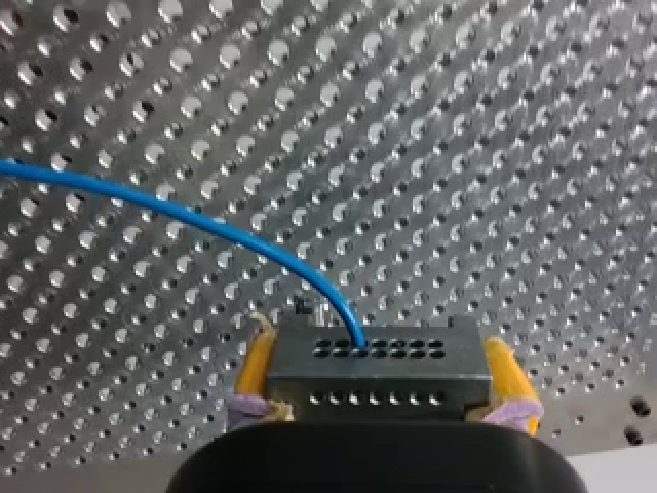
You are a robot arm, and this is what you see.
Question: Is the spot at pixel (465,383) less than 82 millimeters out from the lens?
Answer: No.

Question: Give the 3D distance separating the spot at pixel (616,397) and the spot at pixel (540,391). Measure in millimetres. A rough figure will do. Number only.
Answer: 55

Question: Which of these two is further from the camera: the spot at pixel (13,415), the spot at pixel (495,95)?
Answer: spot at pixel (13,415)

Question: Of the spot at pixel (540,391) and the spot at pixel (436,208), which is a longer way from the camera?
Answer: spot at pixel (540,391)

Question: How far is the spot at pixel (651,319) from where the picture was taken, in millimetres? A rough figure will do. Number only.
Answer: 358

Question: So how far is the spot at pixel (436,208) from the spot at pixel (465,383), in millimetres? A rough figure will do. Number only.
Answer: 199

